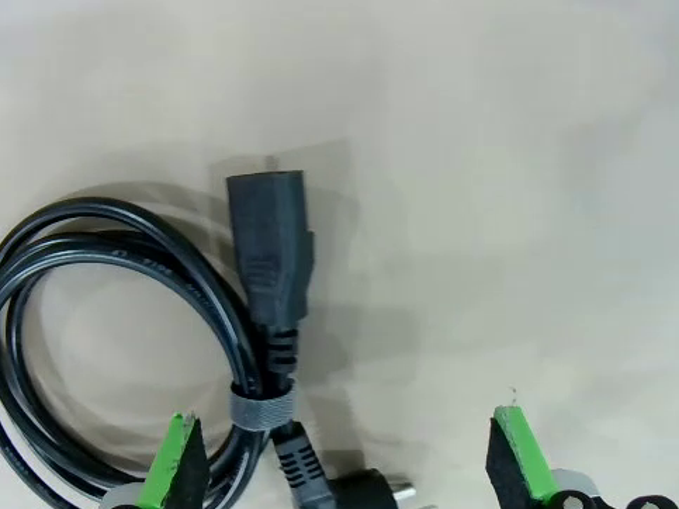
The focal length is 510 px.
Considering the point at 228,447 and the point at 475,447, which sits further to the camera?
the point at 475,447

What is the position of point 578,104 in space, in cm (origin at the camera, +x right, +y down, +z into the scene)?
(8.1, -5.2, 15.7)

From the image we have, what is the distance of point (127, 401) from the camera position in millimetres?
182

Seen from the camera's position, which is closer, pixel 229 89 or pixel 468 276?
pixel 229 89

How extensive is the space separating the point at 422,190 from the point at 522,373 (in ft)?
0.27

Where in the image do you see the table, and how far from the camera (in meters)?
(574, 153), 0.161 meters

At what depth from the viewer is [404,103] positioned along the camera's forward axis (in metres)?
0.16

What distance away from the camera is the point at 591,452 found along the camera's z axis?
0.20 m

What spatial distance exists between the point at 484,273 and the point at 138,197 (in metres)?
0.12

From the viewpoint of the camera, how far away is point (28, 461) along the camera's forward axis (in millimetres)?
190

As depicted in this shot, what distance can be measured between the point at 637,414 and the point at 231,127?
0.673 feet

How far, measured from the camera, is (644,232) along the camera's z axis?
17.0cm

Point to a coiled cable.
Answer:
(267, 246)

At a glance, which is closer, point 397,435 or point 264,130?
point 264,130

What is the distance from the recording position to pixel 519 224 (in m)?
0.17

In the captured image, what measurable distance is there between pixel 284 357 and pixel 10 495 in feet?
0.58

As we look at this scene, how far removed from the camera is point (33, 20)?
140 mm

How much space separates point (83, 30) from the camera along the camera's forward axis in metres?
0.14

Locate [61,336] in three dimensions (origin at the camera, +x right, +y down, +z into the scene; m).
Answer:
(-0.107, 0.030, 0.173)
